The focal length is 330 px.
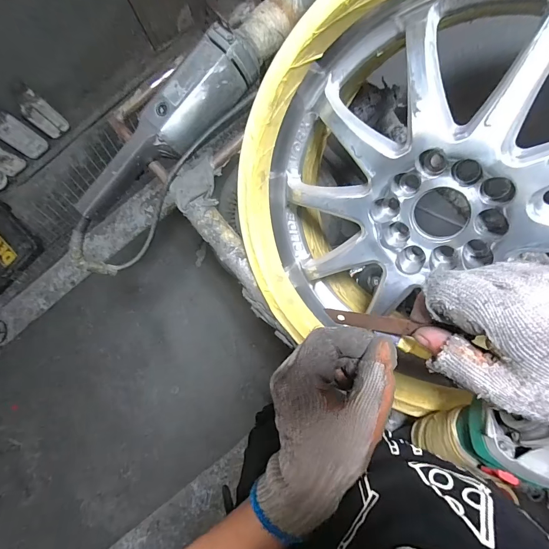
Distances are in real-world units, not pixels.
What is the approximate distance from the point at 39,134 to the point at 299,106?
122.0 centimetres

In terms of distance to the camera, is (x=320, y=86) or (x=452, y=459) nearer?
(x=452, y=459)

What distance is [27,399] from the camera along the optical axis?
3.777 feet

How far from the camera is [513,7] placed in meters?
0.319

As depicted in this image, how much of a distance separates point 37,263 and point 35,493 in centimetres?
81.6

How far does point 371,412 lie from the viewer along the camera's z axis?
8.99 inches

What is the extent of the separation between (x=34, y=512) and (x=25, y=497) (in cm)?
7.1

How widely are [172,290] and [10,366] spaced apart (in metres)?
0.718

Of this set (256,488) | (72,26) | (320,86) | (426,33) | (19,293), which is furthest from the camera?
(19,293)

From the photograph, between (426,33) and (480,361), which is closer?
(480,361)

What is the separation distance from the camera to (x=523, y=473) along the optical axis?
264 millimetres

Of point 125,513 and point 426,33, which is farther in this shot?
point 125,513

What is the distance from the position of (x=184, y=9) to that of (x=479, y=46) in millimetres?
1164

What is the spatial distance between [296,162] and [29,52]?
116.0cm

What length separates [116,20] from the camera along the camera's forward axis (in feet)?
3.907

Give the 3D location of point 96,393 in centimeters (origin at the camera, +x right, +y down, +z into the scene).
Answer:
(-63.6, 42.3, 117.5)

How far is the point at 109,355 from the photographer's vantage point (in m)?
1.199

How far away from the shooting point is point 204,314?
1.236 metres

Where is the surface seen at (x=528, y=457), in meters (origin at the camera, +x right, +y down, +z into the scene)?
(0.199, 0.143, 0.258)

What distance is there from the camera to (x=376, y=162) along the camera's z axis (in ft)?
1.194

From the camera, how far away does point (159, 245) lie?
4.004ft

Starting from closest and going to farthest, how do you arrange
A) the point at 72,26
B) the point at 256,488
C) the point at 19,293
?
the point at 256,488, the point at 72,26, the point at 19,293

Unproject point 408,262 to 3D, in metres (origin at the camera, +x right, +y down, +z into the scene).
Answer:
(0.166, -0.015, 0.409)
